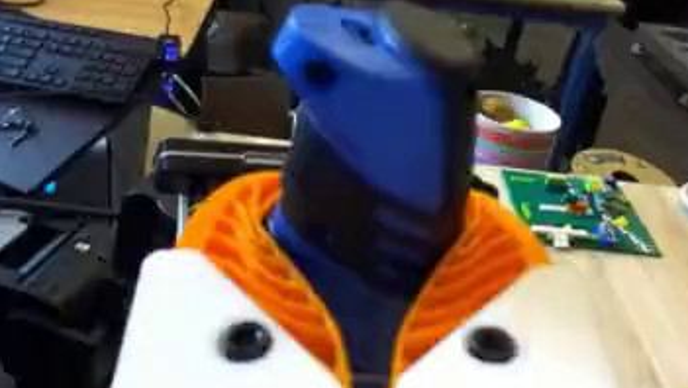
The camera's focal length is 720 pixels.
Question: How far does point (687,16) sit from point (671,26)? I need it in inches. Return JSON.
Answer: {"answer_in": 11.0}

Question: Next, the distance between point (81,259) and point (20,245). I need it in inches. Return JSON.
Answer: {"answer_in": 1.5}

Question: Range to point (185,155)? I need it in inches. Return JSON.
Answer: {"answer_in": 11.7}

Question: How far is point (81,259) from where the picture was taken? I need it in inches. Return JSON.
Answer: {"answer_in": 15.4}

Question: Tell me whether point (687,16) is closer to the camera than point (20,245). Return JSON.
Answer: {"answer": false}

